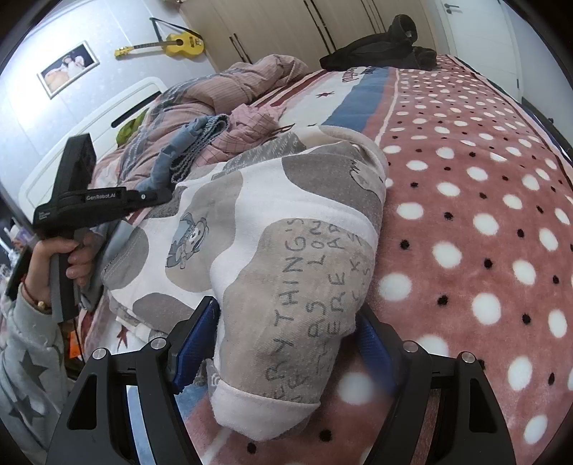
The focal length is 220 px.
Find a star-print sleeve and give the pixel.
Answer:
(24, 364)

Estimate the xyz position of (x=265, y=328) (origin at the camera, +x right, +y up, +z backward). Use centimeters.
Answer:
(-0.5, -3.0, -7.4)

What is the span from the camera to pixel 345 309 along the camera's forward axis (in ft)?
0.265

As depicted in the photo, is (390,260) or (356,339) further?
(390,260)

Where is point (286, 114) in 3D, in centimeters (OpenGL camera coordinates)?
(1.2, 29.1, -43.8)

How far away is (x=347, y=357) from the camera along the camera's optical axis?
0.100 m

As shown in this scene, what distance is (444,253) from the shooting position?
10.7 cm

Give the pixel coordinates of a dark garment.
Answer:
(379,53)

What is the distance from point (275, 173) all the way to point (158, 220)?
0.157 meters

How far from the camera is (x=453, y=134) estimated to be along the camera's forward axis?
171 millimetres

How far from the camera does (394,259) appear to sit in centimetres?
12.3

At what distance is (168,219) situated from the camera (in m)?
0.208

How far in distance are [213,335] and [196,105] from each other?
948 mm

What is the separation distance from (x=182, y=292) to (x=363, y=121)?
12.51 inches

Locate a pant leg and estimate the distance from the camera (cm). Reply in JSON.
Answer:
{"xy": [296, 286], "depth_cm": 8.2}

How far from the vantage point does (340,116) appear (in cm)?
31.8

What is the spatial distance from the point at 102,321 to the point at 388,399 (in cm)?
35.6

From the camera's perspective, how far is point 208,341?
0.295 ft

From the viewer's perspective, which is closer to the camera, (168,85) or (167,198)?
(167,198)

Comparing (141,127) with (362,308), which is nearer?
(362,308)
